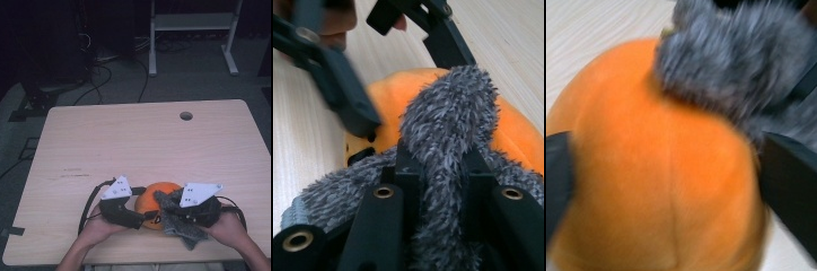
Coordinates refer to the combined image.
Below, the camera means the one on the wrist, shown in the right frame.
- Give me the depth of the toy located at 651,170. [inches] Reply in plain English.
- The camera is separated from the toy located at 651,170 by 3.0 inches.
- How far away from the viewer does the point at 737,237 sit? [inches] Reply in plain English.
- The distance from the camera to the point at 737,237 is 3.2 inches.
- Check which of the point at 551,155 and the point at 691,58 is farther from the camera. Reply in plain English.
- For the point at 551,155 versus the point at 691,58, the deeper object is the point at 691,58.
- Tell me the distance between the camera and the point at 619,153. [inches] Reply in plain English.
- The camera is separated from the point at 619,153 by 3.0 inches.
